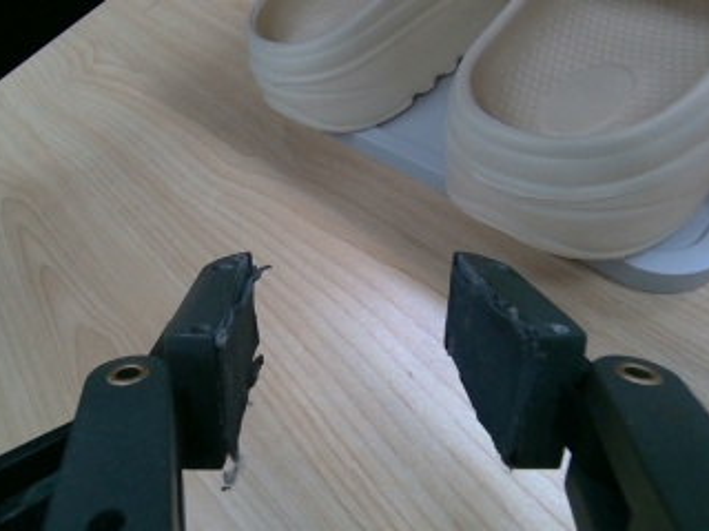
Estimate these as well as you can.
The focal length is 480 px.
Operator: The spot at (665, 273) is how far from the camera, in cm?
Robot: 16.7 centimetres
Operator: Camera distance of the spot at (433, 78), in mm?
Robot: 239 millimetres
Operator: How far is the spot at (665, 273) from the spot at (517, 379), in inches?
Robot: 4.7 inches
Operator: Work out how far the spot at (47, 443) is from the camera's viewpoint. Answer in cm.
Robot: 6.2 centimetres
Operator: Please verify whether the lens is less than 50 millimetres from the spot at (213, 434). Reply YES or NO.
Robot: NO
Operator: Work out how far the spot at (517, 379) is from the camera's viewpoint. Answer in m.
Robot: 0.077 metres
